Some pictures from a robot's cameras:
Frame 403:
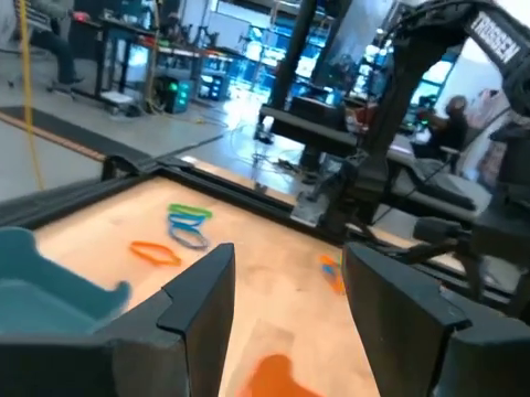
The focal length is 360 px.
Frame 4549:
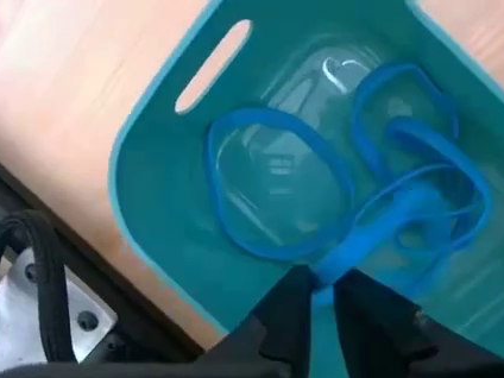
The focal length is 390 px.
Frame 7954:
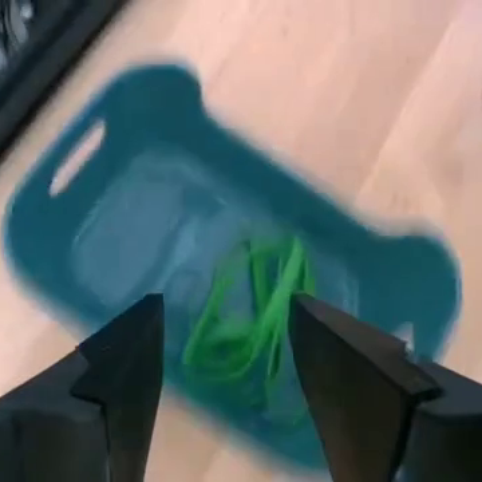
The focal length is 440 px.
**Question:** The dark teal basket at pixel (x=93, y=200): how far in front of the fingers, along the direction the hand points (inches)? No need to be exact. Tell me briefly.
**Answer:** Around 4 in to go.

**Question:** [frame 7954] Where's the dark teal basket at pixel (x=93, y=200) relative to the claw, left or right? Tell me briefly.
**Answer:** Left.

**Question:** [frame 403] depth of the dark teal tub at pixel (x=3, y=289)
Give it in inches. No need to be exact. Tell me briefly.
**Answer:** The dark teal tub at pixel (x=3, y=289) sits about 14 in away.

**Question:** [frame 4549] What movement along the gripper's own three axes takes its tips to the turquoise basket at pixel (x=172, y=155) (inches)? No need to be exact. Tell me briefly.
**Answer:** 2 in left, 1 in up and 1 in forward from the fingertips.

